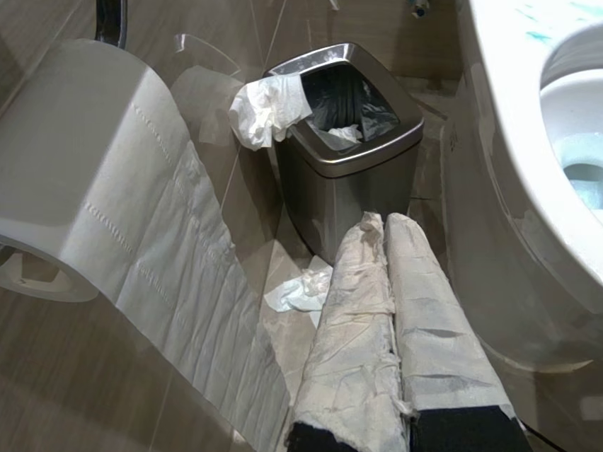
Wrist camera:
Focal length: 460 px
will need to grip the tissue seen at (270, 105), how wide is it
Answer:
It's about 4 in across.
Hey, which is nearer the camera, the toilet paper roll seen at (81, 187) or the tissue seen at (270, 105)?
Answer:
The toilet paper roll.
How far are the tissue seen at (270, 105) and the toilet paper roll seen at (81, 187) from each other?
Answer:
20 in or so.
